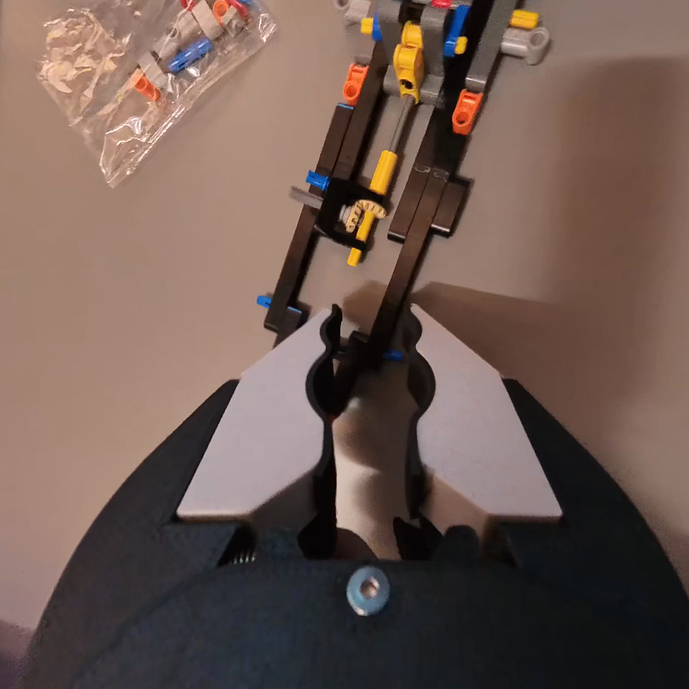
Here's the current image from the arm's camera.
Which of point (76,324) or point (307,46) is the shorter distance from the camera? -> Closer: point (307,46)
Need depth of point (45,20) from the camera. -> Point (45,20) sits about 7.9 inches away.
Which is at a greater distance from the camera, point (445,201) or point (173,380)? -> Point (173,380), it's more distant.
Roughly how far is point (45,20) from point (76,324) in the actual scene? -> I get 6.4 inches.
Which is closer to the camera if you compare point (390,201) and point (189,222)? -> Should be point (390,201).
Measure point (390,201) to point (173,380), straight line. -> Estimated: 5.5 inches.
